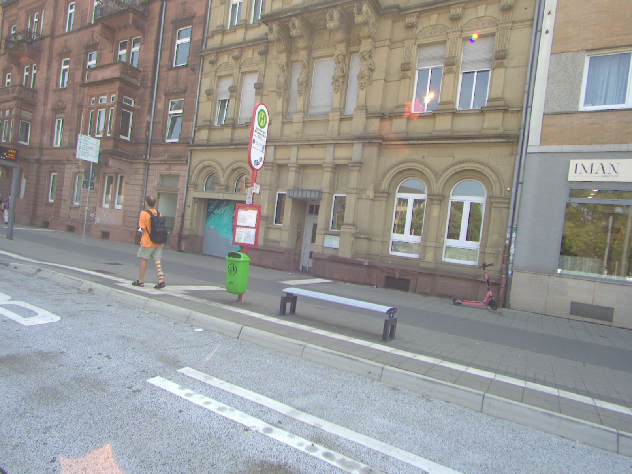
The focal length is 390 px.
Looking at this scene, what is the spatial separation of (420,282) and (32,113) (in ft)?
89.1

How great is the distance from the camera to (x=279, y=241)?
1499 centimetres

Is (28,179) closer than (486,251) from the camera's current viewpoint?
No

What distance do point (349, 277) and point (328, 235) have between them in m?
1.71

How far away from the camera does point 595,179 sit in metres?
10.7

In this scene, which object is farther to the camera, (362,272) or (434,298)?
(362,272)

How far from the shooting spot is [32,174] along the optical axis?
24987 millimetres

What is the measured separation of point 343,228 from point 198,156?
8.40 metres

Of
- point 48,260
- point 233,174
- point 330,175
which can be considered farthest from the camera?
point 233,174

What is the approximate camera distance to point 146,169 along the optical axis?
1947 cm

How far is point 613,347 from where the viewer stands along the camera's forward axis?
24.6 feet

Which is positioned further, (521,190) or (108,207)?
(108,207)

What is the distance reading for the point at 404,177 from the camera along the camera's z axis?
44.2 ft

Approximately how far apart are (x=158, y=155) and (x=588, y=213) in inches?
743

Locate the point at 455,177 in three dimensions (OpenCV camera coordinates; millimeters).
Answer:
(4396, -1813, 12610)

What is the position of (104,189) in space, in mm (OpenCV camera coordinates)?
(-11806, -2587, 21289)

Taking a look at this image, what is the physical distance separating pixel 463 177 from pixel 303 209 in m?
5.98

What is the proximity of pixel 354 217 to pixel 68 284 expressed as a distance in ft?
29.0

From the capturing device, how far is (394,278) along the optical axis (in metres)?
13.2

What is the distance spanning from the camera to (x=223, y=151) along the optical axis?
1714cm

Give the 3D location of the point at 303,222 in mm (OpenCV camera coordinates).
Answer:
(-489, -541, 15693)

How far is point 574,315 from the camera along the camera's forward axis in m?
10.6

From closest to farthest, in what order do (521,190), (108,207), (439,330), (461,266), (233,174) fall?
(439,330)
(521,190)
(461,266)
(233,174)
(108,207)
